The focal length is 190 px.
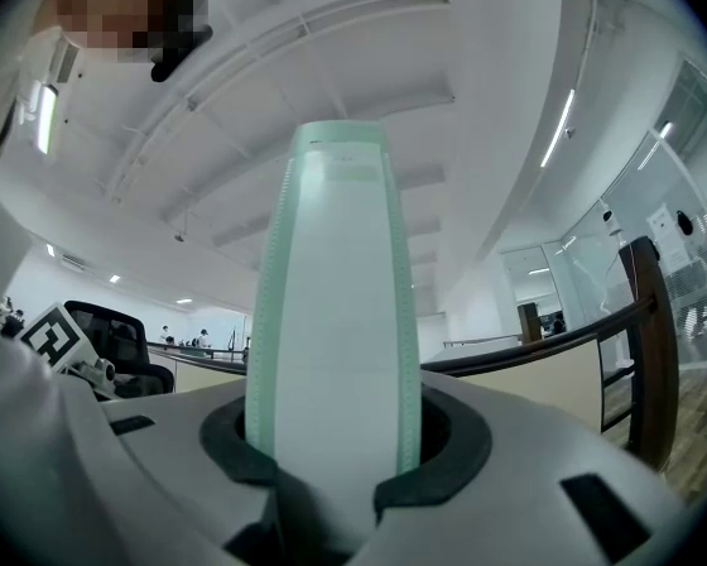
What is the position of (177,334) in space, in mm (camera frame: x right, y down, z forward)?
(-6256, 1939, 5226)

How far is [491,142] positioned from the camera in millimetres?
1261

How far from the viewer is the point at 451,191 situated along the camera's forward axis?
277.2 centimetres

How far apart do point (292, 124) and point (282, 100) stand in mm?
368

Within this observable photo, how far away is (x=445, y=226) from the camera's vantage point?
12.009 feet

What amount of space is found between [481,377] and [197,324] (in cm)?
775.1

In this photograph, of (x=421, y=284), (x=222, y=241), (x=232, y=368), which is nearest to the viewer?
(x=232, y=368)

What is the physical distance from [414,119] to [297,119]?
149.9cm

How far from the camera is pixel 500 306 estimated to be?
2441 millimetres

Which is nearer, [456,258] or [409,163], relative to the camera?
[409,163]

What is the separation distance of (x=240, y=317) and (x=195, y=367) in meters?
5.632

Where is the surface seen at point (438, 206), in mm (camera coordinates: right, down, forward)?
(1739, -1529, 3507)

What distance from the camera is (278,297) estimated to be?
65 mm

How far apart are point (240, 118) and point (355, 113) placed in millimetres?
1451

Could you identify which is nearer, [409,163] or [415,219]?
[409,163]

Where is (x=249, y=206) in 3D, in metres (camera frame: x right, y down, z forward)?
(-2.031, -1.476, 3.245)

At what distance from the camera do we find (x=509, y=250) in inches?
107.34

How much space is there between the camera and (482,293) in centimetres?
292.8

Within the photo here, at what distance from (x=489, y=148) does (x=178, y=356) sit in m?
2.868

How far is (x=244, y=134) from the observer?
1891 millimetres

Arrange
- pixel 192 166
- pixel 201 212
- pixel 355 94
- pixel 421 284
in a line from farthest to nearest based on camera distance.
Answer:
1. pixel 421 284
2. pixel 201 212
3. pixel 192 166
4. pixel 355 94

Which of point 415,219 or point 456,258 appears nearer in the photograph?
point 456,258

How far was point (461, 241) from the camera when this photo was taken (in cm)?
289.8
